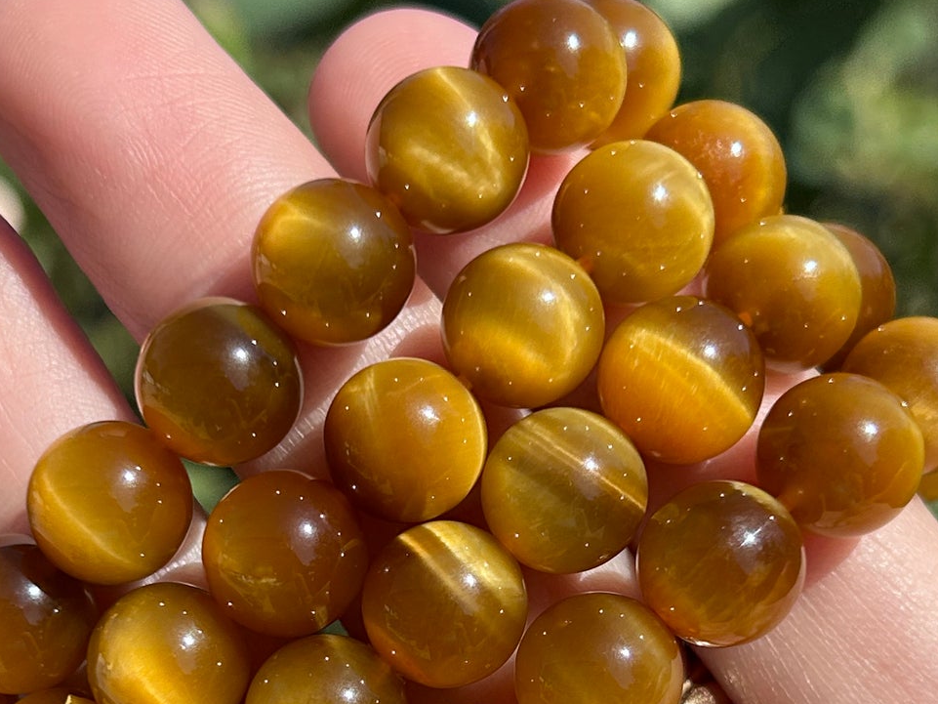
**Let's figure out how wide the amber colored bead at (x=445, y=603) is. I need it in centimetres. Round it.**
1

